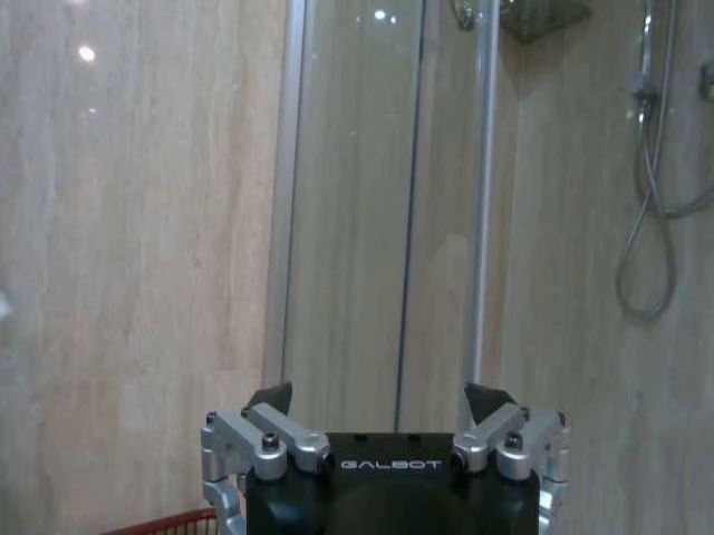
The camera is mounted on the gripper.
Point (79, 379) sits 62.3 cm from the camera.
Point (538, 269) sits 121.4 cm from the camera.
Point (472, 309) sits 43.7 cm from the camera.
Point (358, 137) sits 60.3 cm from the camera.
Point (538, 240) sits 122.0 cm from the camera.
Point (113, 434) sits 65.4 cm from the camera.
